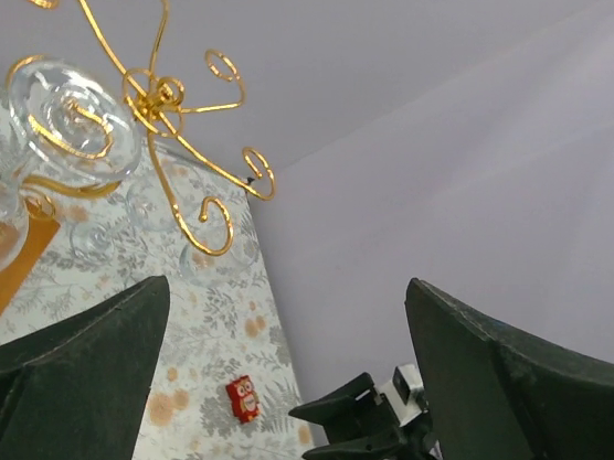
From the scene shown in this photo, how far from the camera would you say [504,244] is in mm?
789

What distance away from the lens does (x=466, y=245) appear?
827mm

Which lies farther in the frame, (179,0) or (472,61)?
(472,61)

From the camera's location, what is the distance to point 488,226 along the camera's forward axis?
31.85 inches

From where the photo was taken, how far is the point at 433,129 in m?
0.919

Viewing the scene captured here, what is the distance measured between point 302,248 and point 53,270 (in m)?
0.575

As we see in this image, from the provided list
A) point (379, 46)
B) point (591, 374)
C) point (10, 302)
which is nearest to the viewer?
point (591, 374)

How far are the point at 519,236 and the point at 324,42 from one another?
48.0cm

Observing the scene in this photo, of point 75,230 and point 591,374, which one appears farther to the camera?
point 75,230

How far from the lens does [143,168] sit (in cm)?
75.5

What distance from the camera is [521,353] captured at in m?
0.084

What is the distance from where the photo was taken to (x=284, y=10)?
0.646 metres

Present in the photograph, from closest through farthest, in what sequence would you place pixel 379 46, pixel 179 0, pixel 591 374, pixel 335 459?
pixel 591 374
pixel 335 459
pixel 179 0
pixel 379 46

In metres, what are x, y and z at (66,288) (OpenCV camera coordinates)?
(-0.310, 0.076, 0.544)

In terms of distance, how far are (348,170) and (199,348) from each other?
1.720 ft

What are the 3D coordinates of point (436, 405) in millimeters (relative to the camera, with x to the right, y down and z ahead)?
(36, 48, 120)

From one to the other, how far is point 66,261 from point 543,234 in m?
0.753

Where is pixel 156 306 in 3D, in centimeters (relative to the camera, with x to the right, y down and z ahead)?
(-4.7, 2.4, 13.4)

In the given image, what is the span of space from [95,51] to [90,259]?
11.73 inches

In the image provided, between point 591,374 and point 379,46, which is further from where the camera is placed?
point 379,46

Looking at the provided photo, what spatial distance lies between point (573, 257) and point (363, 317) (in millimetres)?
396

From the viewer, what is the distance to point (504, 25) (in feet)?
2.674

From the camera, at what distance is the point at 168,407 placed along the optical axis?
0.605m
